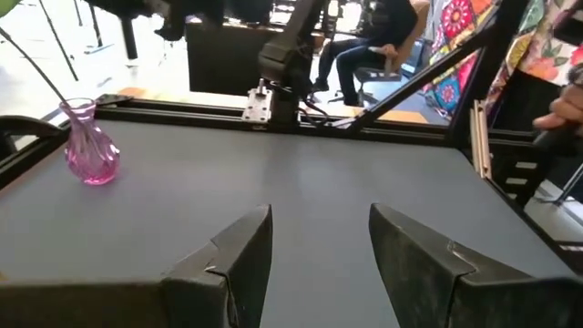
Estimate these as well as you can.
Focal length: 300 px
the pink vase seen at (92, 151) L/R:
Left.
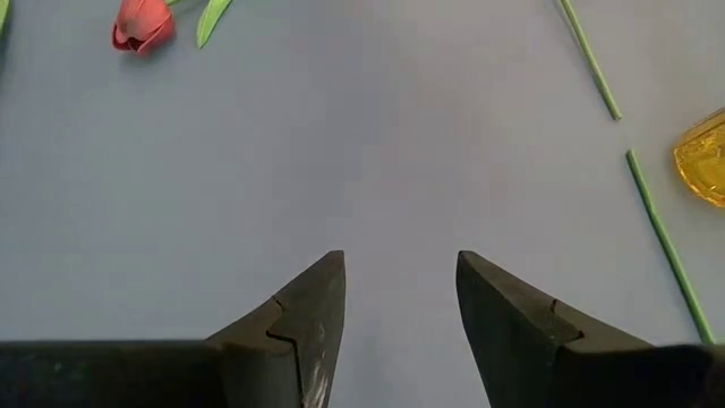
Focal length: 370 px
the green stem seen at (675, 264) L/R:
Right.
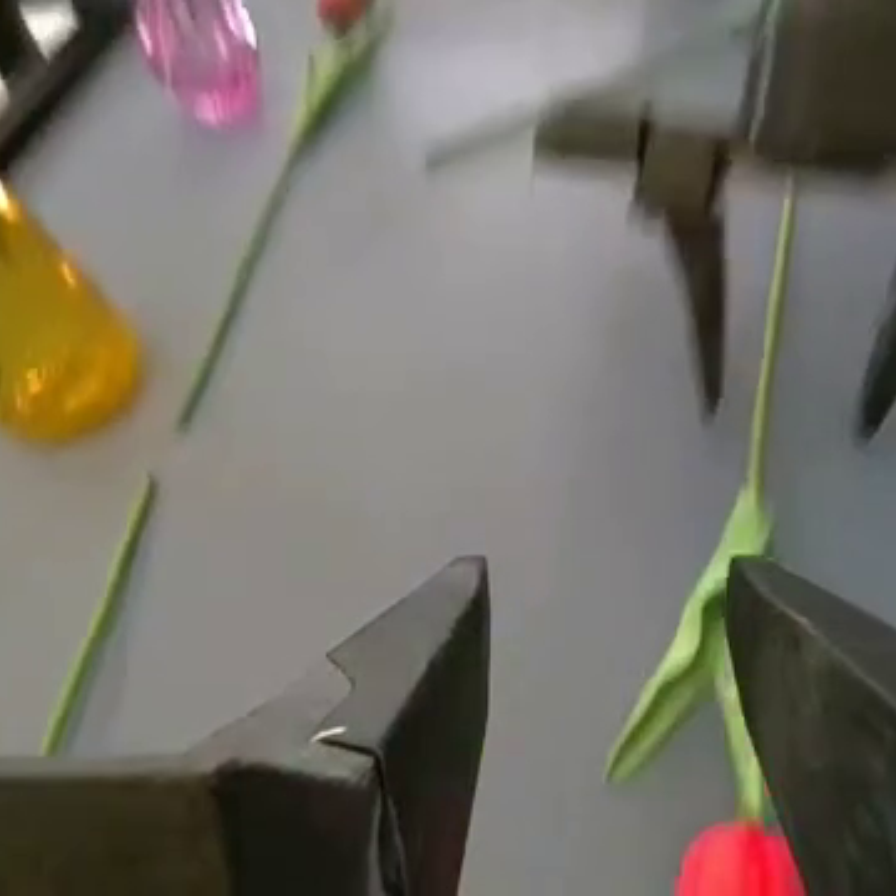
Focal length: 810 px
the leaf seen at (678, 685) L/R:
Right.
